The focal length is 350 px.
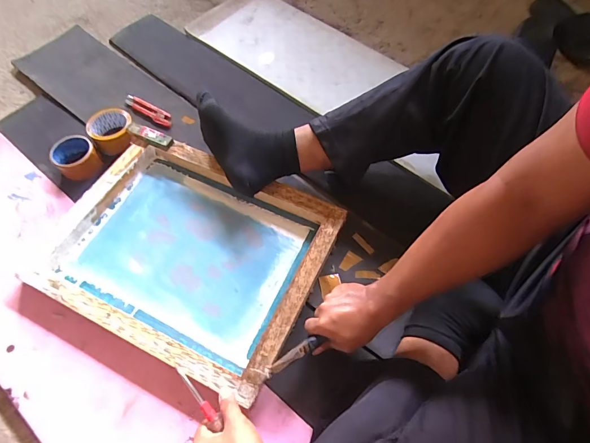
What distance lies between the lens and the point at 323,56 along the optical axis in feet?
2.945

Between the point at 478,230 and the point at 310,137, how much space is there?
34.3 cm

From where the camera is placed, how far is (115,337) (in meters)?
0.558

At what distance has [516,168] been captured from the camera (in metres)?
0.363

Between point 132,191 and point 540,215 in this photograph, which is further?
point 132,191

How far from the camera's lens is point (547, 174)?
1.094 feet

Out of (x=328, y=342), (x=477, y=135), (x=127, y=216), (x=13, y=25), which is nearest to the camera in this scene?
(x=328, y=342)

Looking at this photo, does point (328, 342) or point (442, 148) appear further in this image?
point (442, 148)

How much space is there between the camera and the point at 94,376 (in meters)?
0.548

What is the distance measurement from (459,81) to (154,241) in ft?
1.977

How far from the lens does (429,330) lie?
541mm

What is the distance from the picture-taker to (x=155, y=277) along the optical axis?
0.633 metres

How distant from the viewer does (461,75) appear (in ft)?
1.846

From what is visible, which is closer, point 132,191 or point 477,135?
point 477,135

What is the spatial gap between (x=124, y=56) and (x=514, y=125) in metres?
0.912

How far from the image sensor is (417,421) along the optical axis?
0.417 metres

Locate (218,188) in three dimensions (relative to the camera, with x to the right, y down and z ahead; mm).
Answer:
(-160, -69, 731)

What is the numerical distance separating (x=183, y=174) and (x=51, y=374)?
1.359 ft

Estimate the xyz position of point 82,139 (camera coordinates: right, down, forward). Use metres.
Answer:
(-0.444, -0.171, 0.736)

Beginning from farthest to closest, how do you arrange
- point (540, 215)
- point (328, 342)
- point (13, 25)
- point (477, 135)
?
point (13, 25) → point (477, 135) → point (328, 342) → point (540, 215)

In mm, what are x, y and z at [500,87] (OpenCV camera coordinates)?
(327, -213, 559)

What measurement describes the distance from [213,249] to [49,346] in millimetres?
303

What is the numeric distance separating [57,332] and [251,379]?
0.335 m
